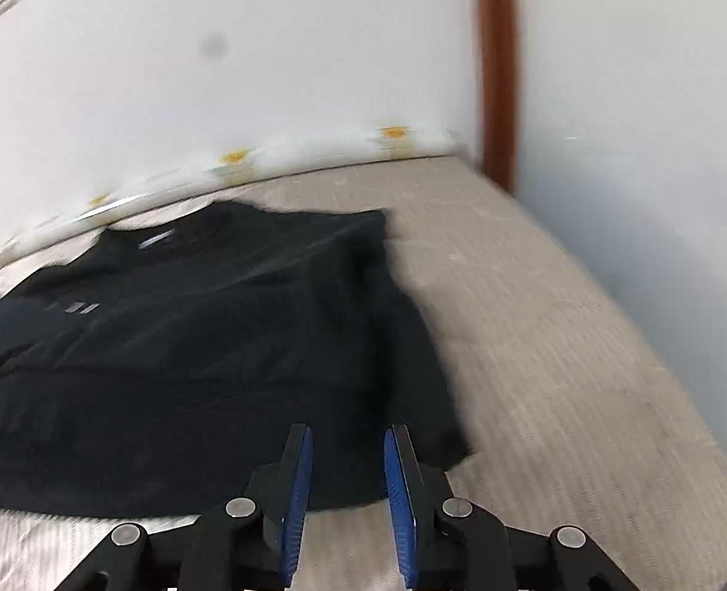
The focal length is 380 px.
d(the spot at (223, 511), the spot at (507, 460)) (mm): 168
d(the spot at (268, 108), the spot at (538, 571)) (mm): 630
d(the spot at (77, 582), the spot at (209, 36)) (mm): 648
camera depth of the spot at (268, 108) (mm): 541
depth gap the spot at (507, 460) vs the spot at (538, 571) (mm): 129
